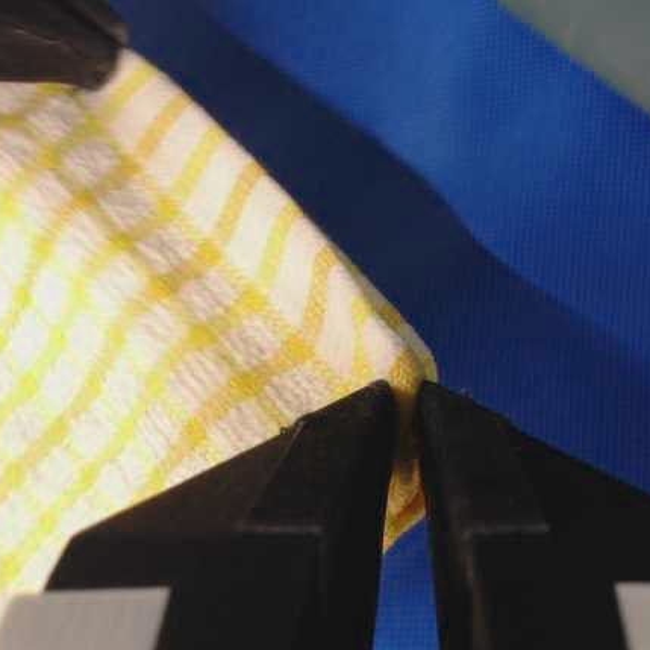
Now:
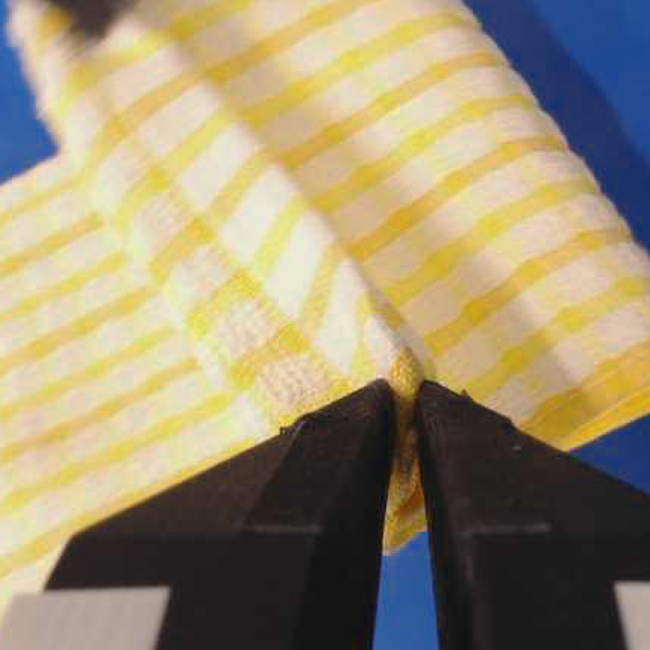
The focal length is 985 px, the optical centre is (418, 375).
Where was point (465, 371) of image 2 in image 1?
out of view
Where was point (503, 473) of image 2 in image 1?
on the gripper
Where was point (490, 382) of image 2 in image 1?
out of view
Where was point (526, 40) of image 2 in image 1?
out of view
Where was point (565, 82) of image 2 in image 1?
out of view
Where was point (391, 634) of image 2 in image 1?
out of view
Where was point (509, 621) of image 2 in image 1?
on the gripper
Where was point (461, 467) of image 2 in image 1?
on the gripper
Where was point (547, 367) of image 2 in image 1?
out of view
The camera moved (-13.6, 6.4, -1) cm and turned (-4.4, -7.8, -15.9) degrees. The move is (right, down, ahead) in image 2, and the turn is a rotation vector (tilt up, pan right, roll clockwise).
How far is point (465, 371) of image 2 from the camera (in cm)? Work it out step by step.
Match in image 1: out of view, so can't triangulate
Depth ≈ 19.1 cm
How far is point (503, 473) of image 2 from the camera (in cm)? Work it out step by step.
Match in image 1: it moves with the camera, so can't triangulate
Depth ≈ 10.2 cm
